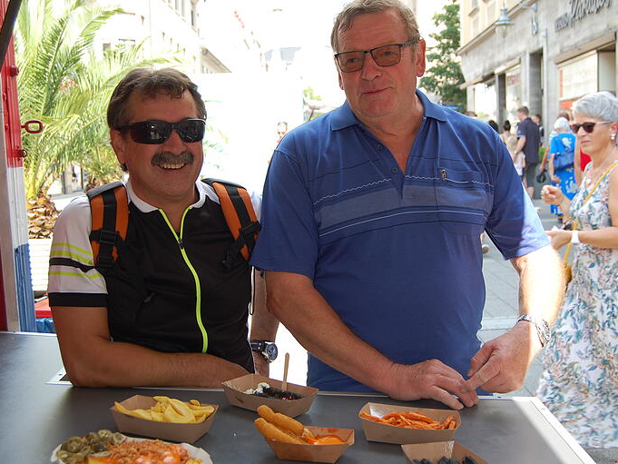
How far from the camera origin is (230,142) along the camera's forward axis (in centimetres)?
1231

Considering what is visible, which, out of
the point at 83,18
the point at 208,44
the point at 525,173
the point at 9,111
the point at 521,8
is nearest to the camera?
the point at 9,111

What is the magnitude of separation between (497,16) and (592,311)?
891 inches

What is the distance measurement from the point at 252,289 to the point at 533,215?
1.12 metres

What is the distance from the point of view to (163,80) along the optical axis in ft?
8.66

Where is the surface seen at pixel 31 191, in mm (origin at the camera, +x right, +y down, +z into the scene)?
(-3566, -524, 9441)

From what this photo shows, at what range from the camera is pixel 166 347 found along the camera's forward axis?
256 centimetres

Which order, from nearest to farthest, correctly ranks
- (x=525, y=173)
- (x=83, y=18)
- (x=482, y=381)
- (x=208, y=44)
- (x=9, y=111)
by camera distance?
(x=482, y=381) → (x=9, y=111) → (x=83, y=18) → (x=525, y=173) → (x=208, y=44)

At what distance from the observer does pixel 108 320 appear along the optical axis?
2526mm

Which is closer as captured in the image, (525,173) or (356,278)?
(356,278)

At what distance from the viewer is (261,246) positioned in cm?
251

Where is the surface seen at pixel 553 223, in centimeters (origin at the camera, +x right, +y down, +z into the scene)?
(445, -15, 1329)

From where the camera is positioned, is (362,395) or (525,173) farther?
(525,173)

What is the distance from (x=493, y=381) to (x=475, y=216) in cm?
60

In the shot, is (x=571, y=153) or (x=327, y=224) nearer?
(x=327, y=224)

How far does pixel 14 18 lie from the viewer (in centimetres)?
313

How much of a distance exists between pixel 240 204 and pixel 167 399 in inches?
36.0

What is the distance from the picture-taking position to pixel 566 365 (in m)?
4.54

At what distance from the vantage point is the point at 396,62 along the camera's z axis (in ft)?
8.34

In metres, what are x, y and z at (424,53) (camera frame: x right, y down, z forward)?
(0.43, -0.67, 2.75)

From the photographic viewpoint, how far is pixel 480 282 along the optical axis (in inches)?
103

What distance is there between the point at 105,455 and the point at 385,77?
59.6 inches

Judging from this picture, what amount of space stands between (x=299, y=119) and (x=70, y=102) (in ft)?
12.8
